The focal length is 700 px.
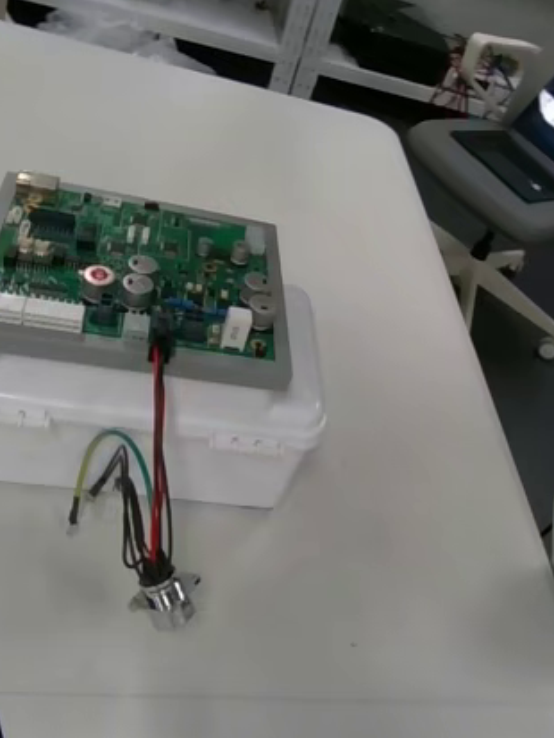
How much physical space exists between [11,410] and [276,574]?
0.207 meters

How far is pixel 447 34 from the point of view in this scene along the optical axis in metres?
2.879

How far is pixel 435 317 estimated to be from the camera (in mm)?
768

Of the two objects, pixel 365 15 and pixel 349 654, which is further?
pixel 365 15

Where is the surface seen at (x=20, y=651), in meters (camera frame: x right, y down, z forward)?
(-0.147, 0.163, 0.413)

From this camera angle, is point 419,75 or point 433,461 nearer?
point 433,461

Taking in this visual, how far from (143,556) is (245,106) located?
30.41 inches

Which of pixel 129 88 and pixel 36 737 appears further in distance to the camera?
pixel 129 88

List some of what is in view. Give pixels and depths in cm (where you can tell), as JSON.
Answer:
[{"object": "wires", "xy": [158, 460]}, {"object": "metal socket", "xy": [163, 603], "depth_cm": 41.8}]

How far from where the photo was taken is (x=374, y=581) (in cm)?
50.7

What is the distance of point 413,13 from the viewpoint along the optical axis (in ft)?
9.295

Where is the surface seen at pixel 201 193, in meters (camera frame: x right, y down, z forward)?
(-0.086, -0.200, 0.808)

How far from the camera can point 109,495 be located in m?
0.497

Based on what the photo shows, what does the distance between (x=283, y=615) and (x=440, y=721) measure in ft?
0.399

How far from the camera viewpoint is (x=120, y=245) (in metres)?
0.463

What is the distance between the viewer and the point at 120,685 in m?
0.412

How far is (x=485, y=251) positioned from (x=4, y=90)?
1328 mm

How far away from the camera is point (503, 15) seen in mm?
2861
